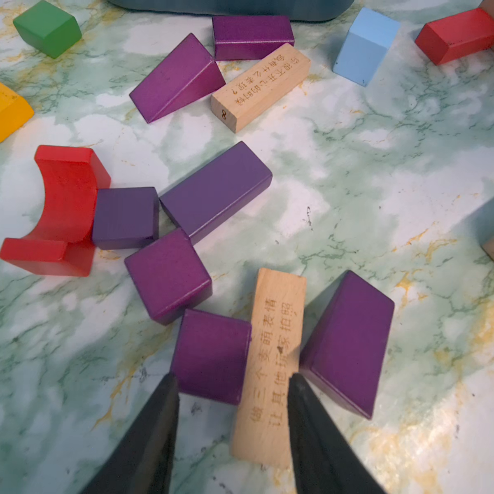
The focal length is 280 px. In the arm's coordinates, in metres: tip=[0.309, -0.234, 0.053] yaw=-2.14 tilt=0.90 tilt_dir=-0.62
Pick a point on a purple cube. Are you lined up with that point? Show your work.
Purple cube: at (210, 355)
Where the gripper would land, going straight down: (225, 385)
Error right in the picture ≈ -0.006 m
Error up in the picture ≈ 0.010 m
Picture right, in the arm's axes = (cos(yaw), sin(yaw)) = (cos(-2.14), sin(-2.14)) = (-0.539, -0.842)
Picture up, in the arm's axes = (-sin(yaw), cos(yaw)) = (0.842, -0.539)
Move = error right × picture right + error up × picture up = -0.006 × (-0.539, -0.842) + 0.010 × (0.842, -0.539) = (0.012, 0.000) m
Target = tip + move = (0.309, -0.234) + (0.012, 0.000) = (0.321, -0.234) m
Length of the move = √(0.012² + 0.000²) = 0.012 m
Lined up (within 0.02 m)? 0.012 < 0.02, so yes
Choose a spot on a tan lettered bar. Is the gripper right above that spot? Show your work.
Tan lettered bar: at (272, 364)
Where the gripper would land, going straight down: (225, 385)
Error right in the picture ≈ 0.022 m
Error up in the picture ≈ 0.007 m
Picture right, in the arm's axes = (cos(yaw), sin(yaw)) = (cos(-2.14), sin(-2.14)) = (-0.539, -0.842)
Picture up, in the arm's axes = (-sin(yaw), cos(yaw)) = (0.842, -0.539)
Move = error right × picture right + error up × picture up = 0.022 × (-0.539, -0.842) + 0.007 × (0.842, -0.539) = (-0.006, -0.022) m
Target = tip + move = (0.309, -0.234) + (-0.006, -0.022) = (0.303, -0.256) m
Length of the move = √((-0.006)² + (-0.022)²) = 0.023 m
Lined up (within 0.02 m)? 0.023 ≥ 0.02, so no
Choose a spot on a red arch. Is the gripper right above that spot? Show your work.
Red arch: at (64, 205)
Where the gripper would land, going straight down: (225, 385)
Error right in the picture ≈ -0.085 m
Error up in the picture ≈ 0.080 m
Picture right, in the arm's axes = (cos(yaw), sin(yaw)) = (cos(-2.14), sin(-2.14)) = (-0.539, -0.842)
Picture up, in the arm's axes = (-sin(yaw), cos(yaw)) = (0.842, -0.539)
Move = error right × picture right + error up × picture up = -0.085 × (-0.539, -0.842) + 0.080 × (0.842, -0.539) = (0.113, 0.028) m
Target = tip + move = (0.309, -0.234) + (0.113, 0.028) = (0.422, -0.206) m
Length of the move = √(0.113² + 0.028²) = 0.116 m
Lined up (within 0.02 m)? 0.116 ≥ 0.02, so no
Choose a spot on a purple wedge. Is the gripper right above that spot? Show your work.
Purple wedge: at (348, 342)
Where the gripper would land, going straight down: (225, 385)
Error right in the picture ≈ 0.056 m
Error up in the picture ≈ 0.016 m
Picture right, in the arm's axes = (cos(yaw), sin(yaw)) = (cos(-2.14), sin(-2.14)) = (-0.539, -0.842)
Picture up, in the arm's axes = (-sin(yaw), cos(yaw)) = (0.842, -0.539)
Move = error right × picture right + error up × picture up = 0.056 × (-0.539, -0.842) + 0.016 × (0.842, -0.539) = (-0.017, -0.056) m
Target = tip + move = (0.309, -0.234) + (-0.017, -0.056) = (0.292, -0.290) m
Length of the move = √((-0.017)² + (-0.056)²) = 0.059 m
Lined up (within 0.02 m)? 0.059 ≥ 0.02, so no
